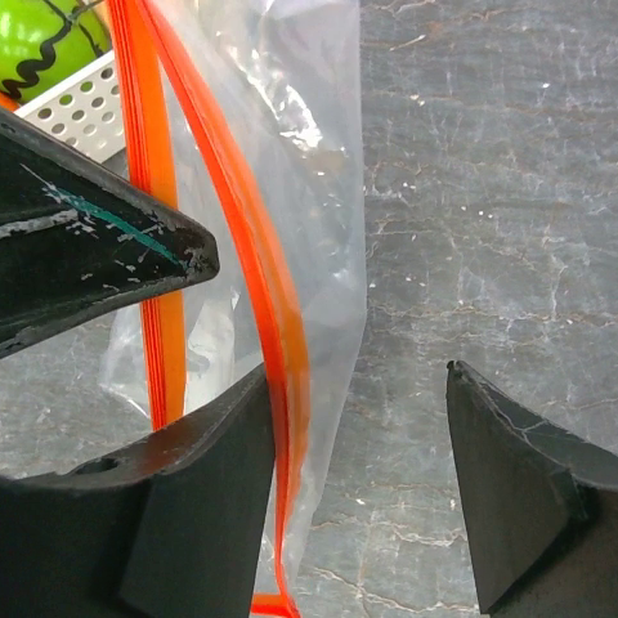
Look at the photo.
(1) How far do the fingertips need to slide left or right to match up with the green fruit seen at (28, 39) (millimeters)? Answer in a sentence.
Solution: In the left-right direction, the green fruit seen at (28, 39) is displaced from the claw by 207 mm to the left.
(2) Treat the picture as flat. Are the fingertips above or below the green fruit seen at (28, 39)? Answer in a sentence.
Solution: In the picture, the fingertips are below the green fruit seen at (28, 39).
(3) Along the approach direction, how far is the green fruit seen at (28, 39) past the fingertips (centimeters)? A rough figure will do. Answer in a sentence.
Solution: The axial distance from the jaws to the green fruit seen at (28, 39) is 24 cm.
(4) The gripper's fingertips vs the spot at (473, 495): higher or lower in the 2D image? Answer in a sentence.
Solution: The gripper's fingertips are higher in the 2D image.
